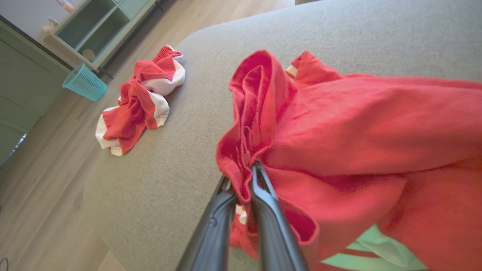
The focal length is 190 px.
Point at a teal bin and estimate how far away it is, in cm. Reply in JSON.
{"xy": [84, 82], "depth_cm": 148.1}
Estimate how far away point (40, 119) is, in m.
2.21
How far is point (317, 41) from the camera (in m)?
0.23
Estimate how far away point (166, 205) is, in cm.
23.5
